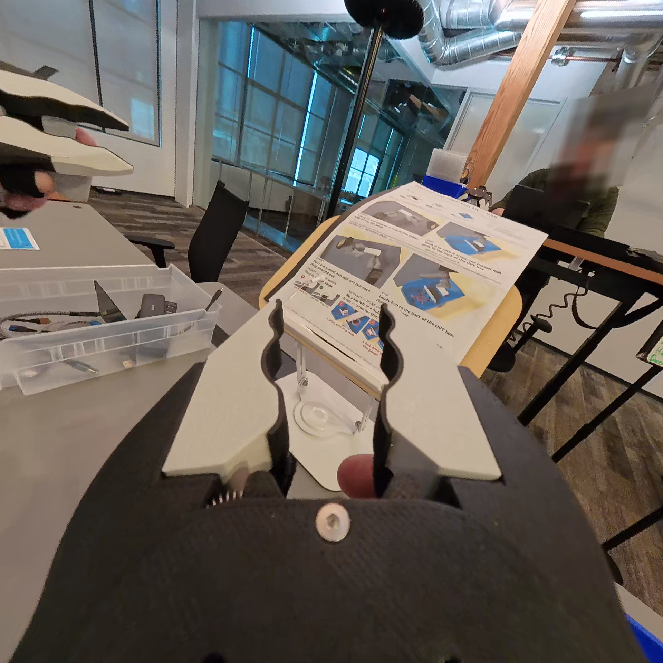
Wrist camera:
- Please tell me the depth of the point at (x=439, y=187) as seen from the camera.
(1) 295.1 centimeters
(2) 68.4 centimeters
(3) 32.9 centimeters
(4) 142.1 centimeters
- 4
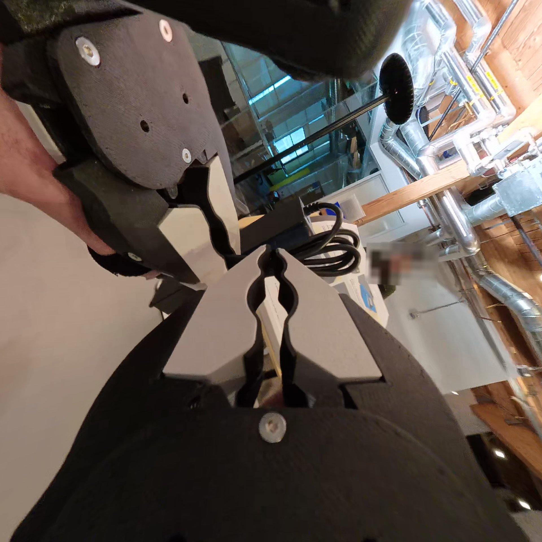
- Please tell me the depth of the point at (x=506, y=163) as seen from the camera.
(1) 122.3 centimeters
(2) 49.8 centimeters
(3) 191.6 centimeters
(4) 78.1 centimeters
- 3
